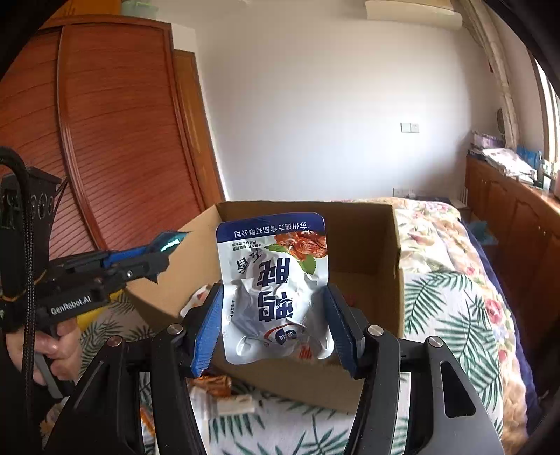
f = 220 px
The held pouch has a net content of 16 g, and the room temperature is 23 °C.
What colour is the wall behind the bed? The wall is white.
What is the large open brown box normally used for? Storing or carrying things
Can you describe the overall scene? This is an indoor room where black gripper jaws are holding up a printed pouch in front of an open box. The box rests on a surface covered with leaf-patterned and floral fabric. Wooden furniture stands on both sides of the room, and another black gripper device with a hand on it is visible at the left.
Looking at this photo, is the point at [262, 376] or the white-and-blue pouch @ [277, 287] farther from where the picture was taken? the point at [262, 376]
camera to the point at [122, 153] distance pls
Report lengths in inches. 29.5 inches
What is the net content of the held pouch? 16 g
